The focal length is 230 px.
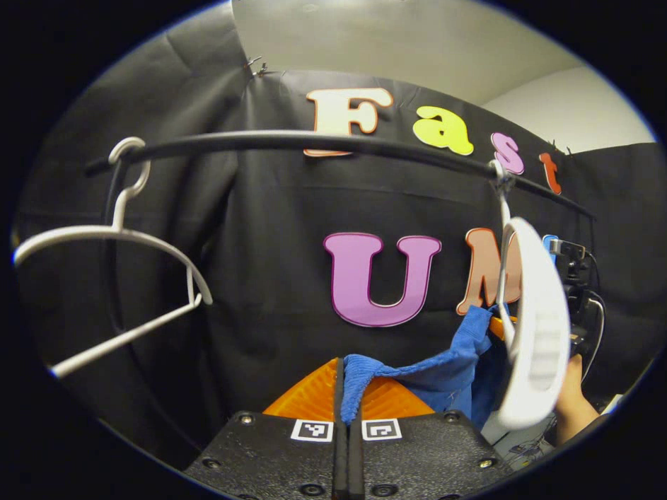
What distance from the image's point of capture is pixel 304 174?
559mm

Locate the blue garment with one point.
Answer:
(441, 368)

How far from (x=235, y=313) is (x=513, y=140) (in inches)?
49.33

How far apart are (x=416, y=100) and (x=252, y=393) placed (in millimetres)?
1191

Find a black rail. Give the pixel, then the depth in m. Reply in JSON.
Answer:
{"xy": [320, 142], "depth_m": 0.146}

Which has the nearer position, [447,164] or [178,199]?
[447,164]

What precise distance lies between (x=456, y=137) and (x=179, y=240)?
83.5 cm

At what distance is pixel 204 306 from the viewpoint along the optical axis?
487 millimetres

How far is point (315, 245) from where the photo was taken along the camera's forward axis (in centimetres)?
56.6

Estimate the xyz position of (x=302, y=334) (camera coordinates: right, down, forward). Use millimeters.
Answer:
(-86, 254, 563)

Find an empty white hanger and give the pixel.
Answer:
(118, 231)

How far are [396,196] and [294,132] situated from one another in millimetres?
473

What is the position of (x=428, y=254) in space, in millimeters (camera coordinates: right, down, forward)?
(256, 14, 569)

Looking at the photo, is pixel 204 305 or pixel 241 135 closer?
pixel 241 135

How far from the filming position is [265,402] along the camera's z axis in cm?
51.3

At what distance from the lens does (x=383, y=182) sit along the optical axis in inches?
22.20

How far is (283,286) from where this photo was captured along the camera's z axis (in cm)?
56.0

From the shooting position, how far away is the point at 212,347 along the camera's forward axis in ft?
1.59

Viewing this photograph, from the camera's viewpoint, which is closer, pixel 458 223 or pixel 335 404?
pixel 335 404

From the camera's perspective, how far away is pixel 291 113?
556mm
